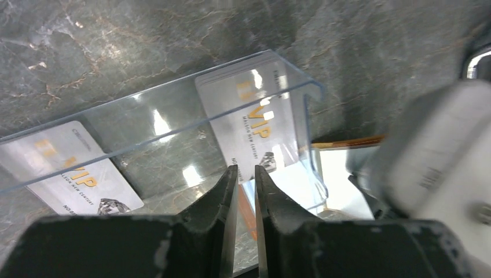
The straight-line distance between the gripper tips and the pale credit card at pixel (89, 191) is 13.0cm.
